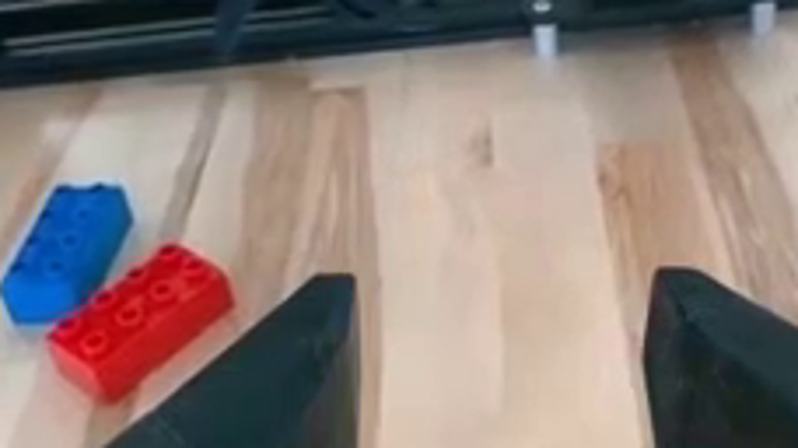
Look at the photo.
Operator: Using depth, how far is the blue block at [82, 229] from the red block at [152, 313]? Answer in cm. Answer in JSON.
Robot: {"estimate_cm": 6.7}
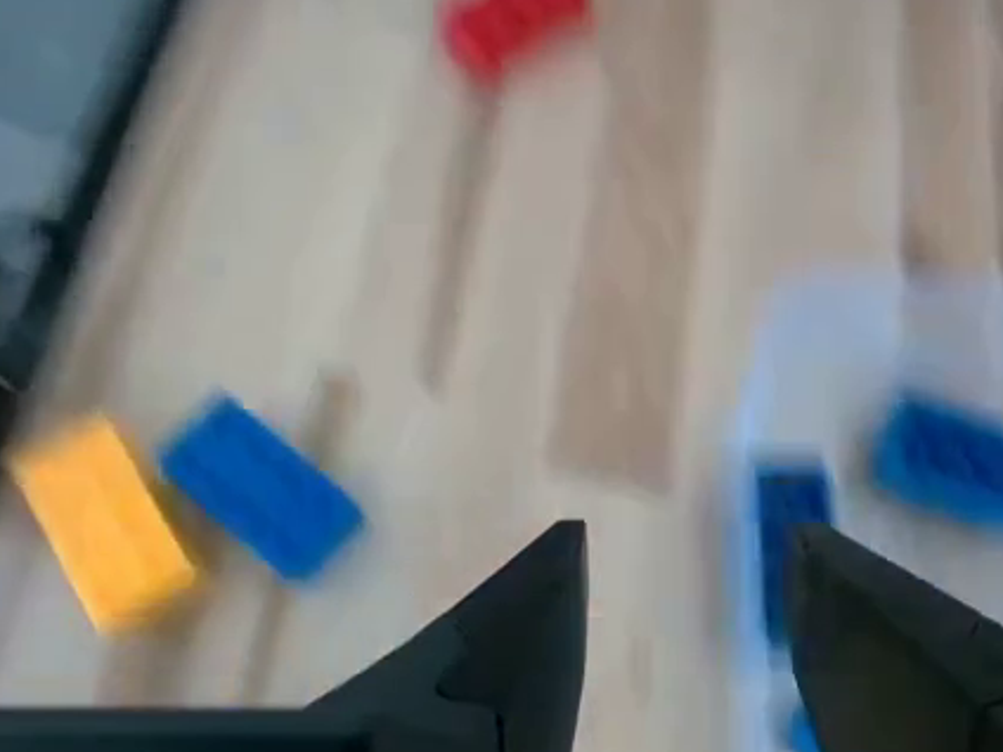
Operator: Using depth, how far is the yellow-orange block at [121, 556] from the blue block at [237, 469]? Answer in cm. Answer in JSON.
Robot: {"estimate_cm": 4.2}
